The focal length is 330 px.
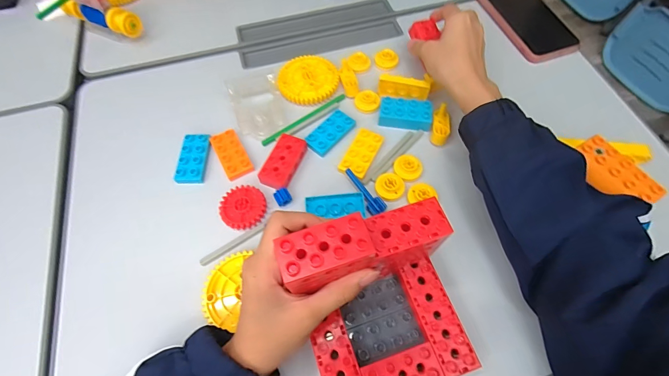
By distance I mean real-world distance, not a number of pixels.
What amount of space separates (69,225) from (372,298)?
0.33m

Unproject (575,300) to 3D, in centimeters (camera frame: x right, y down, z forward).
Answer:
(17.9, 8.4, 24.7)

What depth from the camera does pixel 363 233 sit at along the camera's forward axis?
227 millimetres

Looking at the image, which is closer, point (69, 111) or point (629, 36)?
point (69, 111)

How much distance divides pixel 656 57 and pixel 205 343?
1.61m

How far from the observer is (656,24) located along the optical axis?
112.7 cm

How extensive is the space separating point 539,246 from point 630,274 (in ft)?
0.19

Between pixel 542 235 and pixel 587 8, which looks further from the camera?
pixel 587 8

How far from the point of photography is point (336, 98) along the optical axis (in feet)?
1.43

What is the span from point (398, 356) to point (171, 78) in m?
0.45

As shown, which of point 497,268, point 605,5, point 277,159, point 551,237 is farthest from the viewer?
point 605,5

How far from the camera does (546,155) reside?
282 mm

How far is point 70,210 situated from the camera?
0.37 metres

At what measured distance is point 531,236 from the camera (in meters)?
0.27

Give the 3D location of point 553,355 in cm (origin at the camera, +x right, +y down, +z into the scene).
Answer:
(18.1, 13.9, 27.5)

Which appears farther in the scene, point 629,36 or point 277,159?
point 629,36

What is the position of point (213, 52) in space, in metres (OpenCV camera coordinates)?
(-0.177, -0.199, 0.487)

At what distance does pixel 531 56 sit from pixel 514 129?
22.4 cm

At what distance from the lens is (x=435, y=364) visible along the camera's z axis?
0.894 feet

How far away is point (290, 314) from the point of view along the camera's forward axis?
0.24 meters

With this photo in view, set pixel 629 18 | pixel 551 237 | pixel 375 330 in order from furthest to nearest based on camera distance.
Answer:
pixel 629 18 > pixel 375 330 > pixel 551 237

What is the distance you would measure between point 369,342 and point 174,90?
16.15 inches

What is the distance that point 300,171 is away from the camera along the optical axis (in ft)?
1.29
